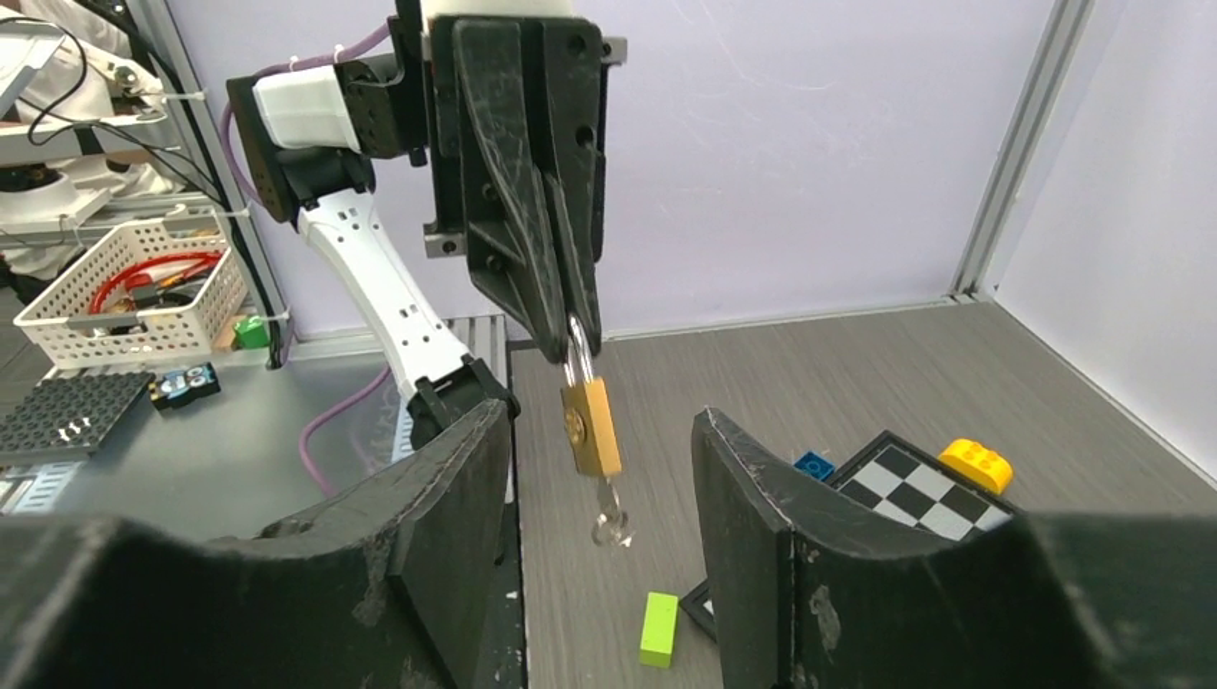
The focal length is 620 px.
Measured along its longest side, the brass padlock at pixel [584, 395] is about 0.03 metres.
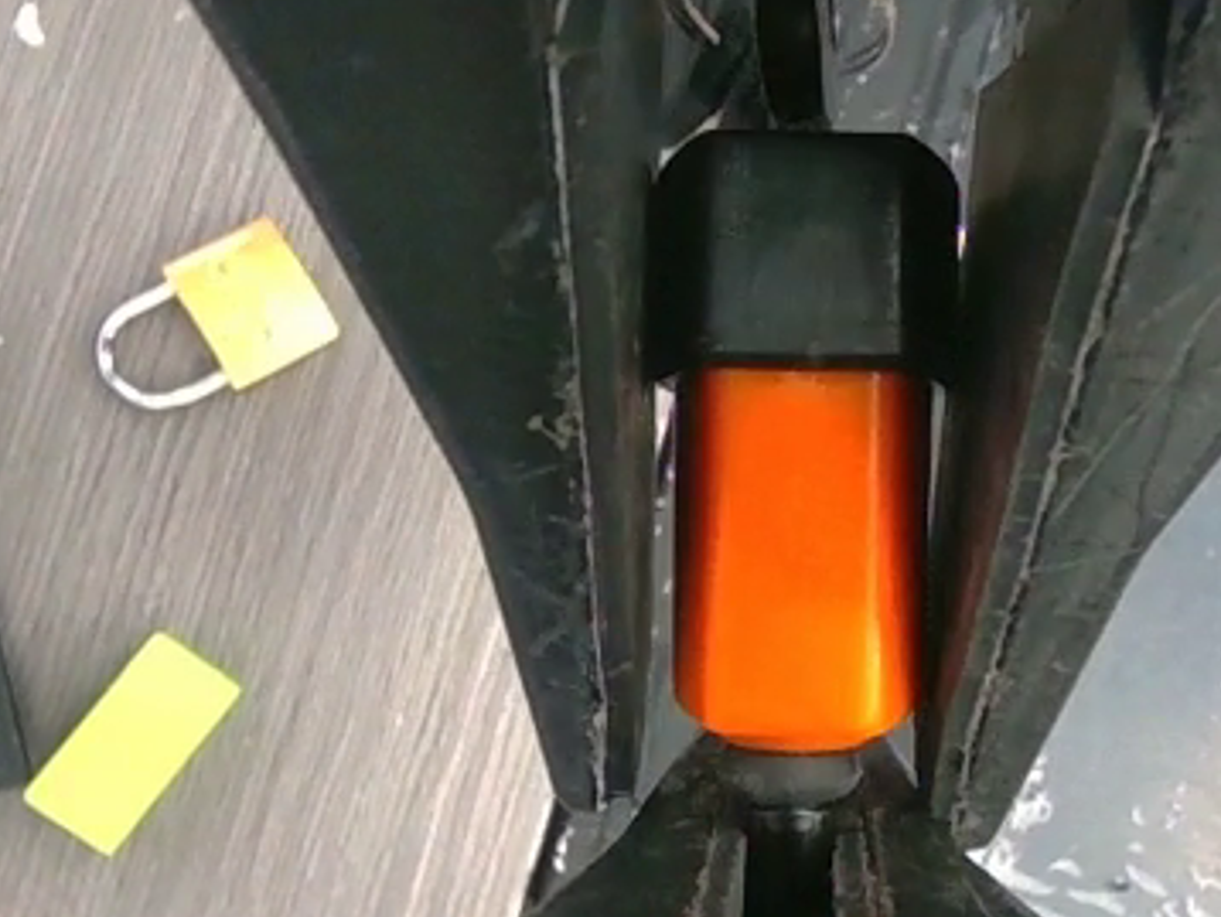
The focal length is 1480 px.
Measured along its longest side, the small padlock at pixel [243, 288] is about 0.06 metres.
